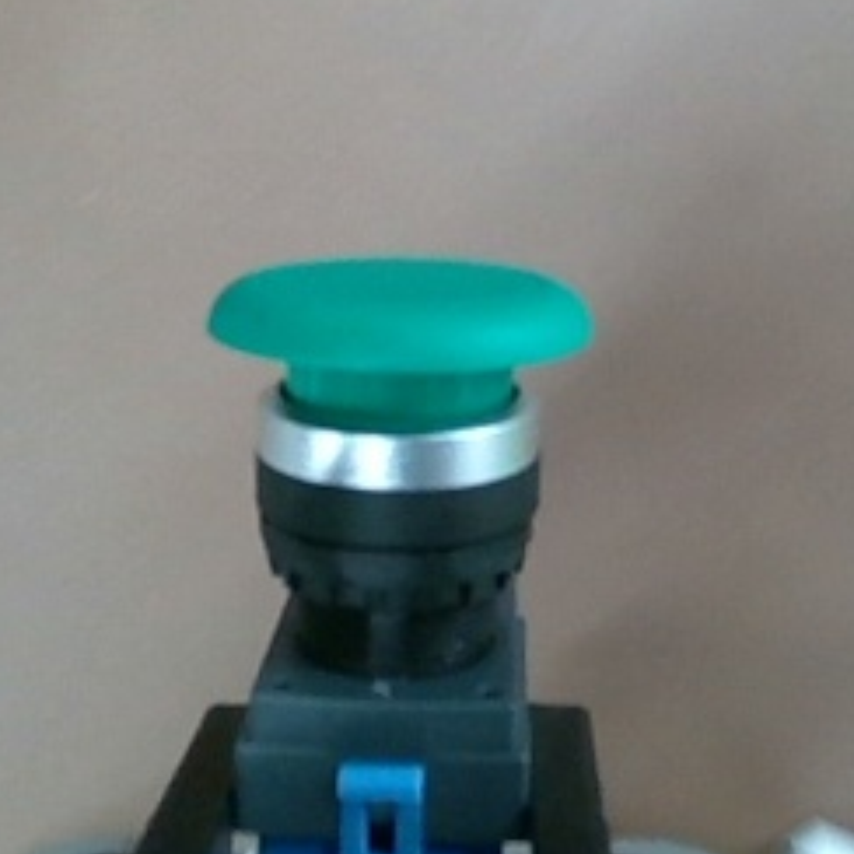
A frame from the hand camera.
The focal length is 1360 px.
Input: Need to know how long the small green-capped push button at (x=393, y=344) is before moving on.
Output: 0.036 meters or so.
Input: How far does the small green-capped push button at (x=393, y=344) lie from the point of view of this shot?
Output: It's roughly 0.129 meters from the lens.
